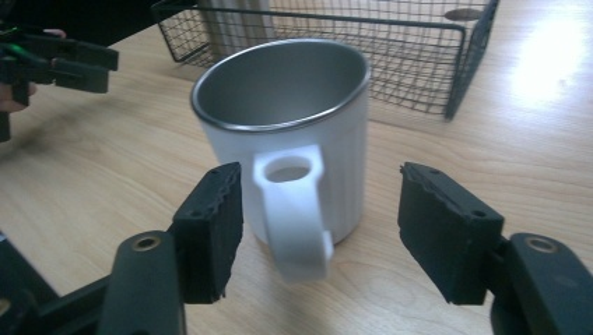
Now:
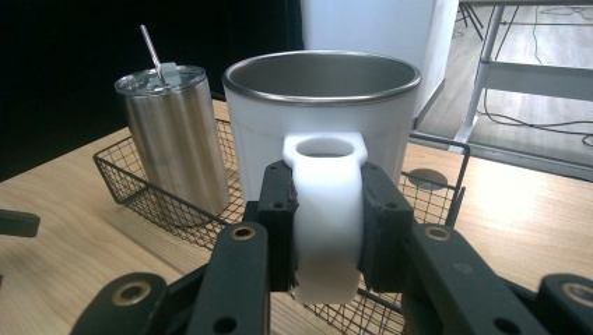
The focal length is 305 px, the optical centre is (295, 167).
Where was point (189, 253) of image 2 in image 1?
hidden
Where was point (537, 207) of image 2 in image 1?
[577, 17]
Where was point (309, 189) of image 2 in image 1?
moved
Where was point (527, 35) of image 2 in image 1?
out of view
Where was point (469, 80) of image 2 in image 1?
out of view
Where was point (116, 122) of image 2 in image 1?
hidden
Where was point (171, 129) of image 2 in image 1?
out of view
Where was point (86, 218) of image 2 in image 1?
[150, 76]
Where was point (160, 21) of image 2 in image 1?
out of view
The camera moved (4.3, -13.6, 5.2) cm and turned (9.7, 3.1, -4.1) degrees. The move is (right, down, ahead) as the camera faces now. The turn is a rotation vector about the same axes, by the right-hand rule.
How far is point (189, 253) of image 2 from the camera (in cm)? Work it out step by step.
Match in image 1: hidden, so can't triangulate
Depth by eye ≈ 32.4 cm
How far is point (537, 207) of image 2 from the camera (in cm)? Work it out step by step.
Match in image 1: (577, 17)
Lens distortion: small
Without the rotation = (577, 17) rotated by (-9.7, -3.1, 4.1) degrees = (540, 99)
Disparity in y = 99 − 207 = -108 px
Pixels from centre = 99 − 167 = -68 px
Depth = (focal length × move down − pixels from centre × move ahead) ÷ disparity = (305 × (-13.6) − (-68) × 5.2) ÷ (-108) = (-4148 − (-353.6)) ÷ (-108) = -3794.4 ÷ (-108) = 35.1 cm
